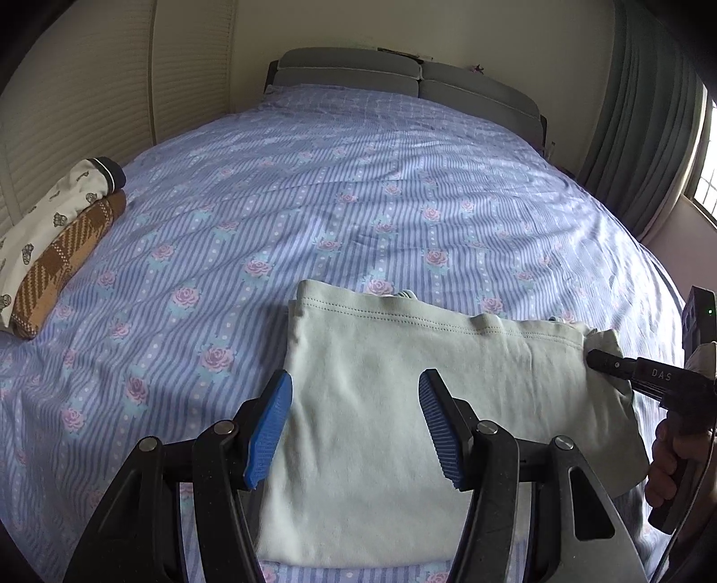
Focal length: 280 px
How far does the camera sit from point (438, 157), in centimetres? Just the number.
49.7
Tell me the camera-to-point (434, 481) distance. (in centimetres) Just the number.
13.3
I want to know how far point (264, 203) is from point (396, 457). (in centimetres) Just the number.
27.3
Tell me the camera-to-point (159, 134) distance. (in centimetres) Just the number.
101.0
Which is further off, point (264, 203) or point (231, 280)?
point (264, 203)
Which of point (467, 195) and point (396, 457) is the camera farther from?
point (467, 195)
